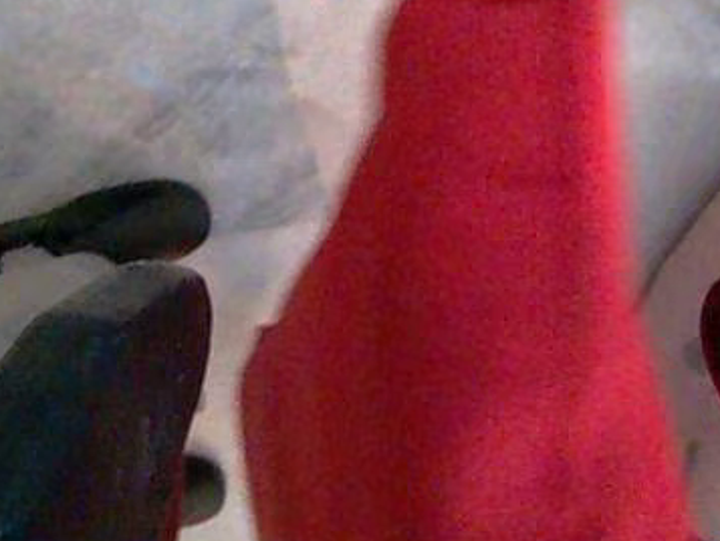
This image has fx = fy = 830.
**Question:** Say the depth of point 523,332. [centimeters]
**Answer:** Roughly 9.9cm.

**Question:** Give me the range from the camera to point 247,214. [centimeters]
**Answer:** Somewhere near 65.9cm.

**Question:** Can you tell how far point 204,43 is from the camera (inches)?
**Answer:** It's about 24.0in away.

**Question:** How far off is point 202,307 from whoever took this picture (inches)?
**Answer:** I'd say 4.0in.

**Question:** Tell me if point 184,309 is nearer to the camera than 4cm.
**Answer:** Nope.

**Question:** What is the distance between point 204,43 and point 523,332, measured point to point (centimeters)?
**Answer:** I get 55.7cm.

